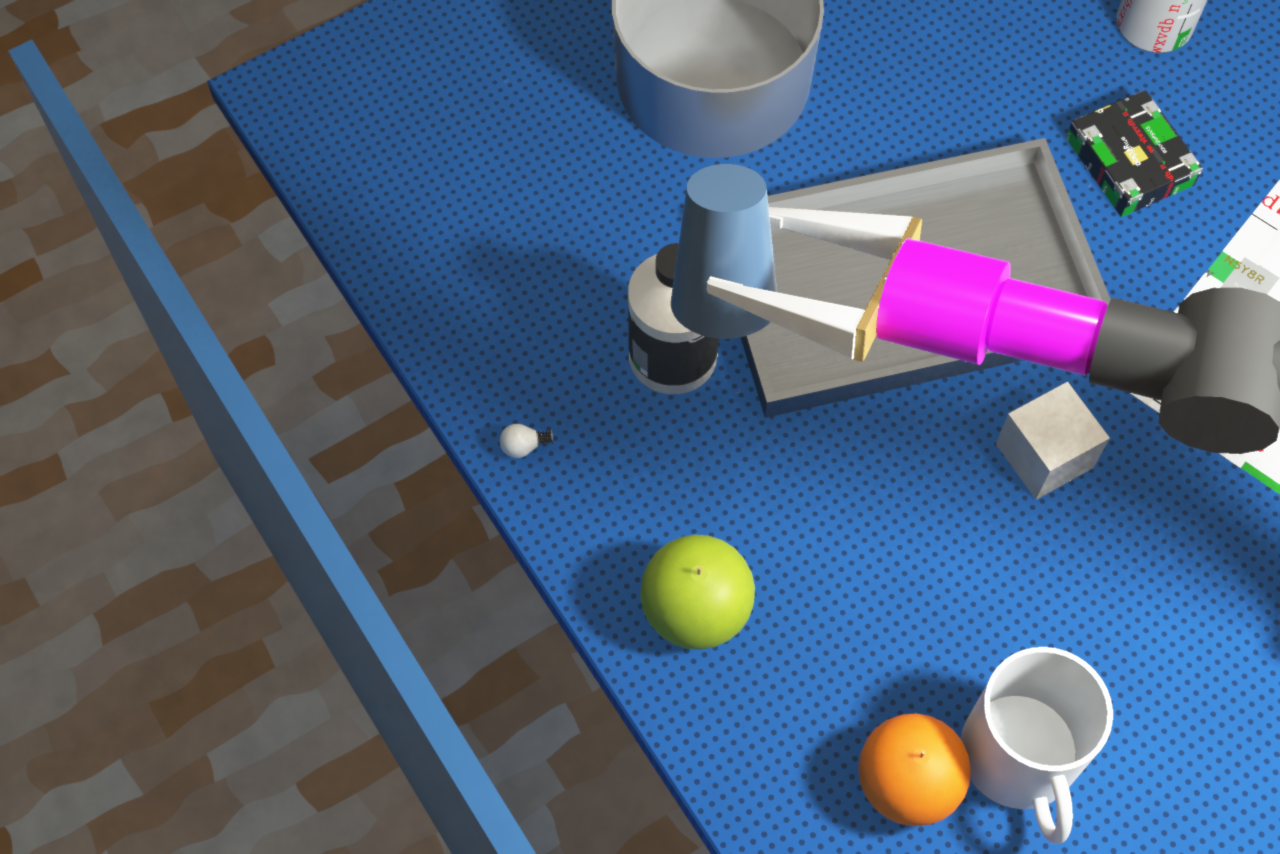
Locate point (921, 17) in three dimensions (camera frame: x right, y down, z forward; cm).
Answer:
(24.3, -35.3, 158.3)

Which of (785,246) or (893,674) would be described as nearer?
(893,674)

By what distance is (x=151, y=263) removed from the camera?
1332mm

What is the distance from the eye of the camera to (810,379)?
4.690 feet

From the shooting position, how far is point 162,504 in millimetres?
2068

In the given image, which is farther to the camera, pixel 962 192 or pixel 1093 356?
pixel 962 192

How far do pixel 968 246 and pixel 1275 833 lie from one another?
50.6cm

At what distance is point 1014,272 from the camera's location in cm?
147.1

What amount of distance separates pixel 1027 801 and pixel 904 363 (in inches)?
14.02

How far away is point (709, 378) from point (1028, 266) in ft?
0.906

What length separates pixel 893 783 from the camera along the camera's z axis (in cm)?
123.2

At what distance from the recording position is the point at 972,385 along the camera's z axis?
1431 millimetres

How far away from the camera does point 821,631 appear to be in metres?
1.344

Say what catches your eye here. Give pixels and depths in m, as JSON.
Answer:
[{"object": "block", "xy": [1052, 440], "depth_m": 1.351}, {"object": "bottle", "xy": [660, 335], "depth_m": 1.344}]

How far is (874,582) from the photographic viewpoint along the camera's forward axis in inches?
53.57

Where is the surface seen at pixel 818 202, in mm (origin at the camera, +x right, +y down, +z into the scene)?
(145, -182, 1488)

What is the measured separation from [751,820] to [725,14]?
2.283 ft
